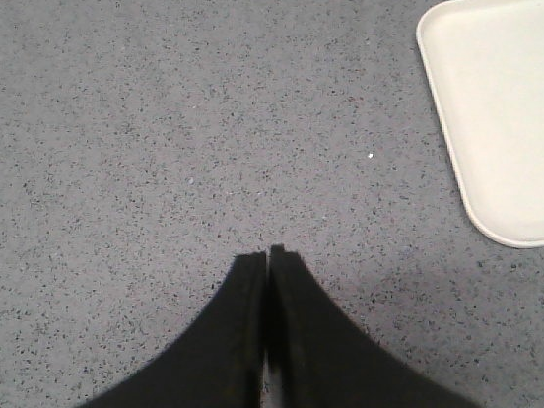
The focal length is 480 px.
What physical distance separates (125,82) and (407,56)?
25.7 centimetres

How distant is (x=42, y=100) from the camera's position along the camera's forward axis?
17.99 inches

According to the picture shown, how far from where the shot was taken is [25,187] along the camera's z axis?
41.7 cm

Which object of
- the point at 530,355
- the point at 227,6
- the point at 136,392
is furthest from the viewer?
the point at 227,6

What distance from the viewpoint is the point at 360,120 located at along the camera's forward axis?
38.9 cm

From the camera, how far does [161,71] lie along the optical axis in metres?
0.447

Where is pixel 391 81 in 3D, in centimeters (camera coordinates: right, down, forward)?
(10.0, -10.3, 40.0)

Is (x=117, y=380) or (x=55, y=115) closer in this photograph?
(x=117, y=380)

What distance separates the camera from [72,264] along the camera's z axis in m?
0.378

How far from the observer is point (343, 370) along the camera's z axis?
0.071 meters

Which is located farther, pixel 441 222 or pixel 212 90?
pixel 212 90

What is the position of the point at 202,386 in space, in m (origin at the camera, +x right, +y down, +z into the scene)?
(-0.009, 0.024, 0.067)

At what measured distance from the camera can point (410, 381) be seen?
6.9cm

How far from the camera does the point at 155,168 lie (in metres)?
0.403

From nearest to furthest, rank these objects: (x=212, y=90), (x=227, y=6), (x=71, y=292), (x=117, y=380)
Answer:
(x=117, y=380), (x=71, y=292), (x=212, y=90), (x=227, y=6)

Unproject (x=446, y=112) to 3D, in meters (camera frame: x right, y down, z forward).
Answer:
(0.136, -0.071, 0.376)

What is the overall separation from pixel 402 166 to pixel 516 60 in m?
0.131

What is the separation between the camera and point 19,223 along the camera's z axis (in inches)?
15.84

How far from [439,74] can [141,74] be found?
267 mm

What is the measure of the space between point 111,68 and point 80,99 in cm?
4.2

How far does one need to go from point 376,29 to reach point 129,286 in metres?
0.301

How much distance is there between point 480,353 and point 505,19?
0.273 m

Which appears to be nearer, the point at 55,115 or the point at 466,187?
the point at 466,187
